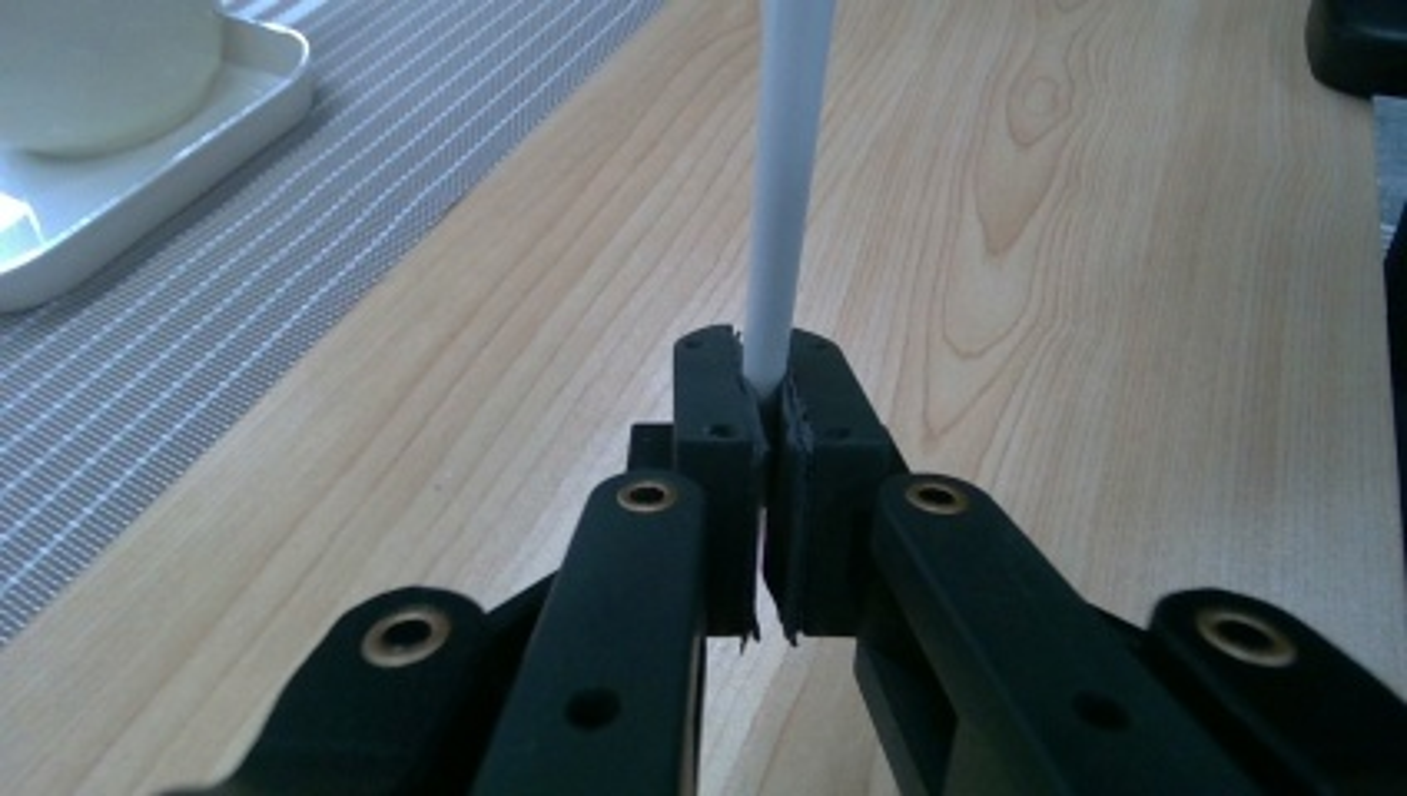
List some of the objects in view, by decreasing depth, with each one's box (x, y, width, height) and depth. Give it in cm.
1. white tray: [0, 17, 312, 295], 24.3 cm
2. white round container: [0, 0, 222, 156], 23.1 cm
3. gray woven placemat: [0, 0, 660, 647], 20.2 cm
4. black plastic object: [763, 332, 140, 305], 9.4 cm
5. black plastic object: [471, 471, 233, 325], 6.2 cm

